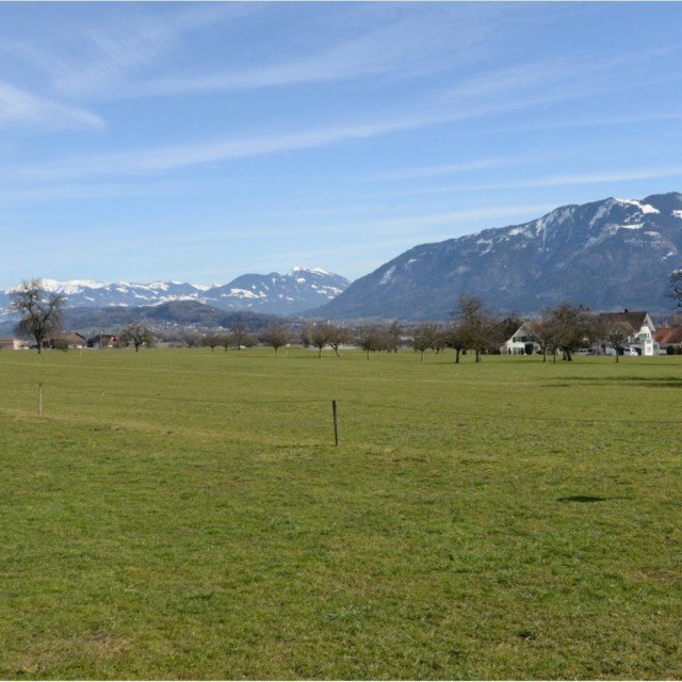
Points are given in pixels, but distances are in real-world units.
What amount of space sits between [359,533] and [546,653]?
6050 mm

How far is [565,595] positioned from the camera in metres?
11.2

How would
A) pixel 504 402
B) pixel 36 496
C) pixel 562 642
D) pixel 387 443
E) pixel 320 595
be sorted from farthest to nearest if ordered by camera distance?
pixel 504 402 → pixel 387 443 → pixel 36 496 → pixel 320 595 → pixel 562 642

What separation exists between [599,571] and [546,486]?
708 centimetres

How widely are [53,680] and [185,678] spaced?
4.80 ft

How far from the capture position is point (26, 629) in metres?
10.1

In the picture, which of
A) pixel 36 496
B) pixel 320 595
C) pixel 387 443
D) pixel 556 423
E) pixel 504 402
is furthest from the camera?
pixel 504 402

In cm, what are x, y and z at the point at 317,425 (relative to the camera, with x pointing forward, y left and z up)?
(3309, 102, -359)

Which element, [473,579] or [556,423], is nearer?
[473,579]

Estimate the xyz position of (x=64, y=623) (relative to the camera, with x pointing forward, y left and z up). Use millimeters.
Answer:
(10336, 3664, -3749)

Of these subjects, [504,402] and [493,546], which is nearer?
[493,546]

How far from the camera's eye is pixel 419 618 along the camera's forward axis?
1035 cm

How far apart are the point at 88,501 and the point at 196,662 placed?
32.0 ft

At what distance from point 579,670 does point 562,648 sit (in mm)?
587

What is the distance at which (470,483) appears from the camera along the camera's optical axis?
19828 millimetres

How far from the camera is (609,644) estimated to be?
9.45 m

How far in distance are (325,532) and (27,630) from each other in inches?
244

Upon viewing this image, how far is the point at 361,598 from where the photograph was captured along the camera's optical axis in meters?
11.2

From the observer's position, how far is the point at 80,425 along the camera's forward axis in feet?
106

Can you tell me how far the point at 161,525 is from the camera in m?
15.7

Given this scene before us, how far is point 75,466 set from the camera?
22812mm

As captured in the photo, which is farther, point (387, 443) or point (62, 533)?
point (387, 443)

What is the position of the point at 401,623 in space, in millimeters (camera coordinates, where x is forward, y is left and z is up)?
(10188, -786, -3695)
